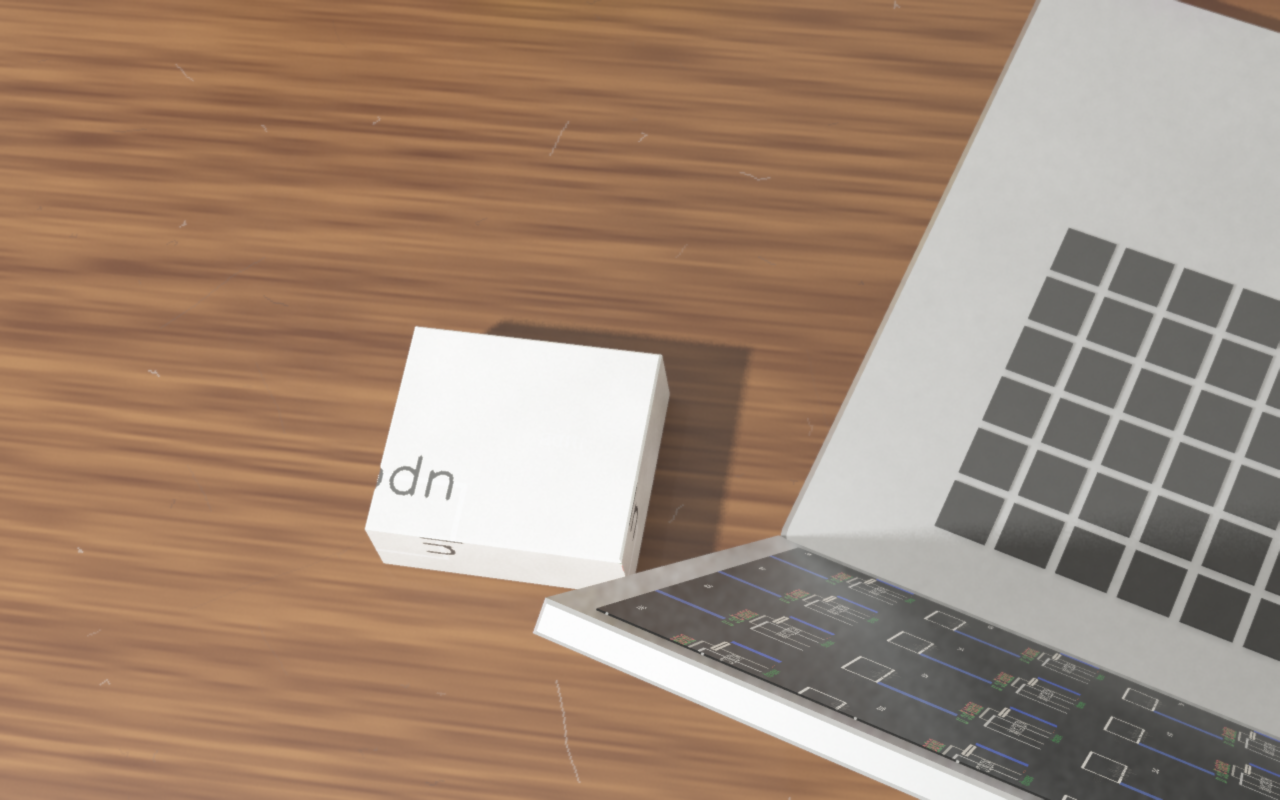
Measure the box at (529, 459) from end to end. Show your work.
True span ~ 8.2 cm
Edge pixels: (387, 440), (653, 476)
Span in pixels = sqrt((653 - 387)**2 + (476 - 440)**2) = 268 px
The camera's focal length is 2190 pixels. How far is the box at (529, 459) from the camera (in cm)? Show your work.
Depth = focal length * true span / span in pixels = 2190 * 8.2 / 268 = 67.0 cm
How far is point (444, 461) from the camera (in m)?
0.662
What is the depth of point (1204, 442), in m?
0.658
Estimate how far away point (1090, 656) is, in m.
0.632
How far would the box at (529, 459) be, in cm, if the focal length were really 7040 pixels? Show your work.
Depth = focal length * true span / span in pixels = 7040 * 8.2 / 268 = 215.4 cm
